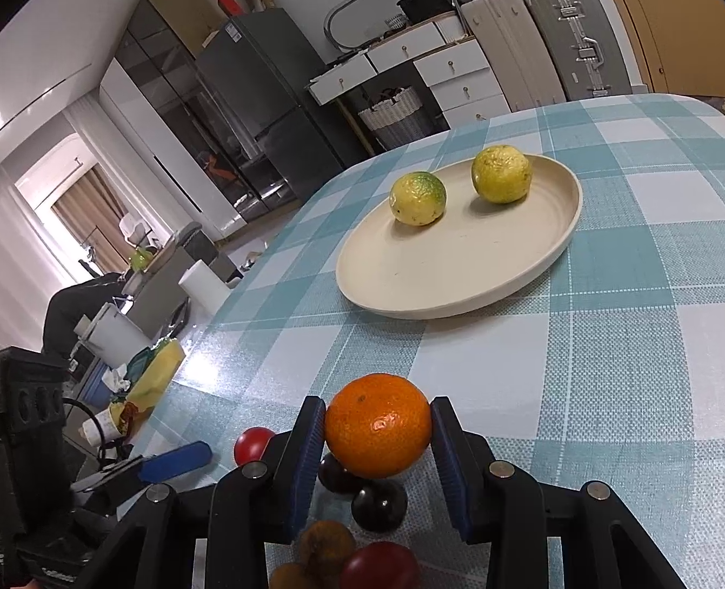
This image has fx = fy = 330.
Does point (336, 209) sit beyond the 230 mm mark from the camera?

Yes

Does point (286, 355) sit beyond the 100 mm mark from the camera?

Yes

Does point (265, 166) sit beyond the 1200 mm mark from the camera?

Yes

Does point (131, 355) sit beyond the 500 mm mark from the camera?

Yes

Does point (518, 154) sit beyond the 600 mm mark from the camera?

No

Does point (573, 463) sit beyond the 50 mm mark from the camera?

Yes

